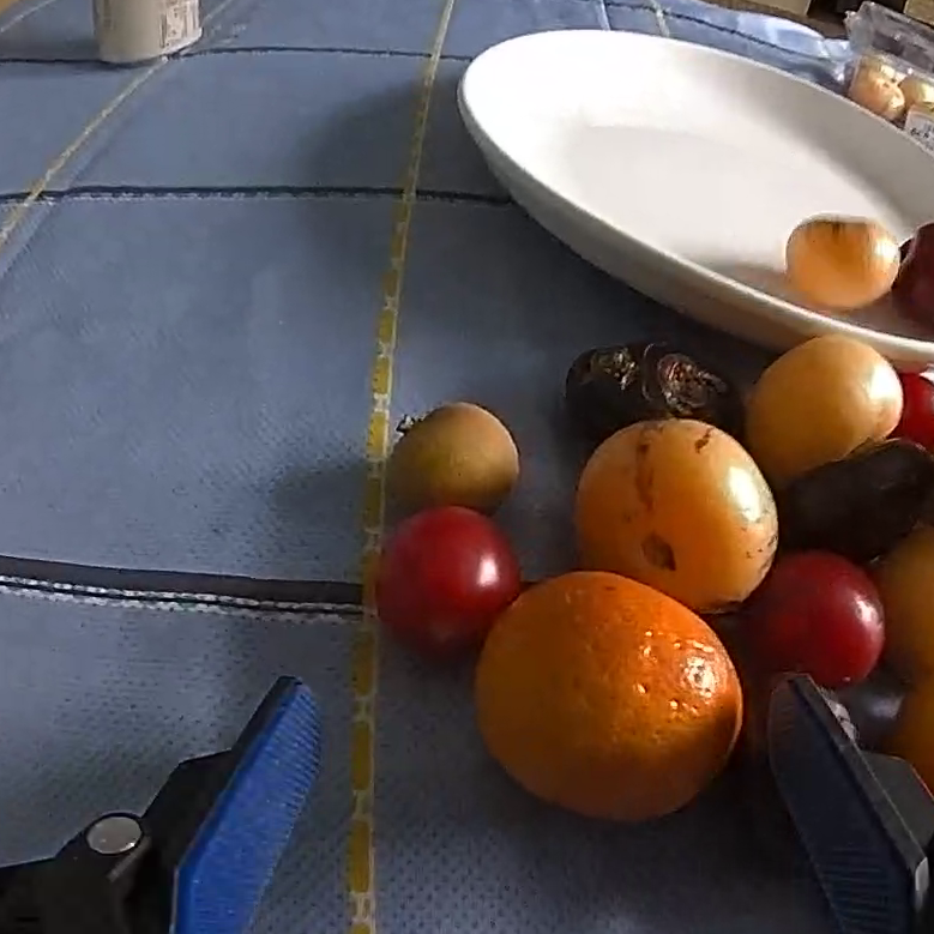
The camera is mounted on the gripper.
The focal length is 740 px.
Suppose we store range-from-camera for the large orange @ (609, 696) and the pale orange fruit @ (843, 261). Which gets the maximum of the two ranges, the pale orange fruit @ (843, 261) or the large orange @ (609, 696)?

the pale orange fruit

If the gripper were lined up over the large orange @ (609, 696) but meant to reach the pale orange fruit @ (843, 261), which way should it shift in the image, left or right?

right

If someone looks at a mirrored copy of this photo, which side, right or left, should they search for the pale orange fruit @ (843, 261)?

left

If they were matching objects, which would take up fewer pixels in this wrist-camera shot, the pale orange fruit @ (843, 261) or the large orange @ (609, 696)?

the pale orange fruit

